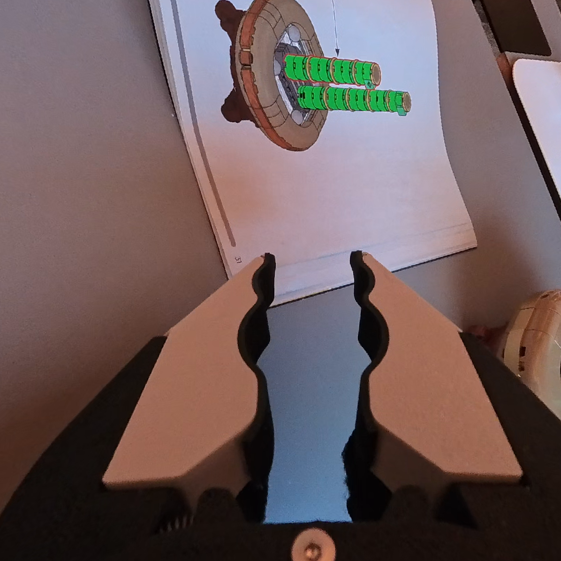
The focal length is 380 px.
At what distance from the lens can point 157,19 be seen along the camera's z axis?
17.1 centimetres

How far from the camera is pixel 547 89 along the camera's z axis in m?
0.34

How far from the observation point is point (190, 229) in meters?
0.17

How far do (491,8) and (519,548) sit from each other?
433mm

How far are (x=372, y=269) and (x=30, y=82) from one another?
0.15 m

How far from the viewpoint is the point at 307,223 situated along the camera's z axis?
0.19 metres

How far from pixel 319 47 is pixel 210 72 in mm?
65

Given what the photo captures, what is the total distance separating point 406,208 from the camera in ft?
0.73

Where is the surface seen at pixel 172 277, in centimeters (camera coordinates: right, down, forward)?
(-4.2, -0.1, 16.0)

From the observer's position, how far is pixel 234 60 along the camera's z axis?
183 mm

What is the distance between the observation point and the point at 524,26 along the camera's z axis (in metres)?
0.35

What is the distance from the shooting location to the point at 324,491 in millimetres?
162

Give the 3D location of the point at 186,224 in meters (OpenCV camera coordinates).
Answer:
(-0.038, -0.024, 0.168)

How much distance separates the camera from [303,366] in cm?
17.3

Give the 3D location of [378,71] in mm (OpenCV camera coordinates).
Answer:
(62, -126, 226)
